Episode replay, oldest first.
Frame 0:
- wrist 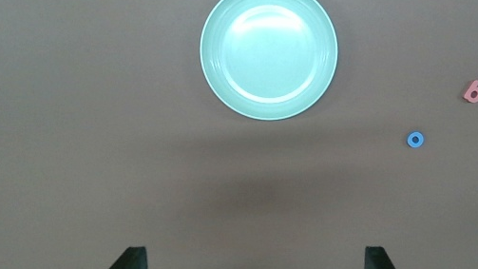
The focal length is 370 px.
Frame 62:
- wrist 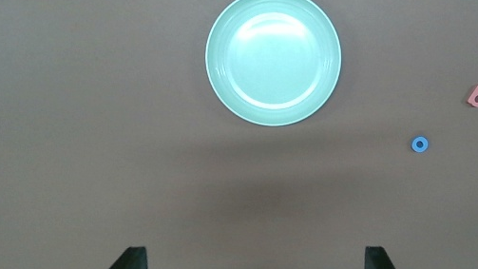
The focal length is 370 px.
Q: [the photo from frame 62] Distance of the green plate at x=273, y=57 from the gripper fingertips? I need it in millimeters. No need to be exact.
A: 413 millimetres
